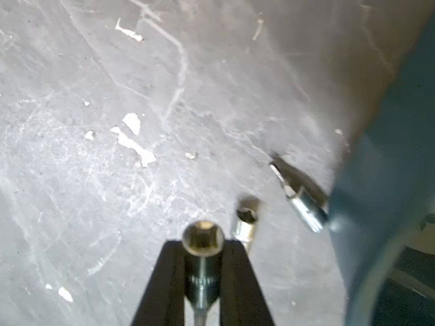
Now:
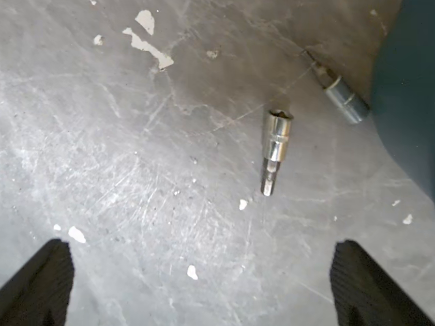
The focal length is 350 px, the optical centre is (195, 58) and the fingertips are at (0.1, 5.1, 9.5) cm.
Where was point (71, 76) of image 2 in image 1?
[64, 163]
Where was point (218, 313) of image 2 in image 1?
out of view
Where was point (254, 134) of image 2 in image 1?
[224, 226]
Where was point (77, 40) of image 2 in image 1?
[71, 134]
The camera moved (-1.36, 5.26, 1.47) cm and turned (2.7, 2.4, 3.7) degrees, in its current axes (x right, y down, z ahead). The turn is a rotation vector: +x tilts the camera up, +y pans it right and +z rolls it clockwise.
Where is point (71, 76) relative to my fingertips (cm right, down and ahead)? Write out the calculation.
In image 1: (64, 163)
Lens distortion: small
With the camera's turn undone = (64, 163) rotated by (-2.7, -2.4, -3.7) degrees = (53, 192)
Shift in y = 192 - 76 = 116 px
Pixels from centre = 192 - 58 = 134 px
Depth = (focal length * move down - pixels from centre * move ahead) / shift = (350 * 5.26 - 134 * 1.47) / 116 = (1841 - 196.98) / 116 = 1644.02 / 116 = 14.2 cm
Right of the camera = (x - centre x) * depth / focal length = (71 - 195) * 14.2 / 350 = -5.0 cm
Down from the camera = (y - centre y) * depth / focal length = (76 - 58) * 14.2 / 350 = 0.7 cm
From the fingertips = (right, down, depth) - fingertips = (-5.0, 0.7, 14.2) - (0.1, 5.1, 9.5) = (-5.1, -4.4, 4.7) cm
Between the fingers? no
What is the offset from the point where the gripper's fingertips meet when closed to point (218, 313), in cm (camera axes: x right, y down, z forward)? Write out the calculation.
In image 1: out of view, so can't triangulate
Depth: about 16.4 cm
Right of the camera: about 1.0 cm
Down from the camera: about 11.2 cm
From the fingertips = (right, down, depth) - fingertips = (1.0, 11.2, 16.4) - (0.1, 5.1, 9.5) = (0.9, 6.1, 6.9) cm
Between the fingers? no
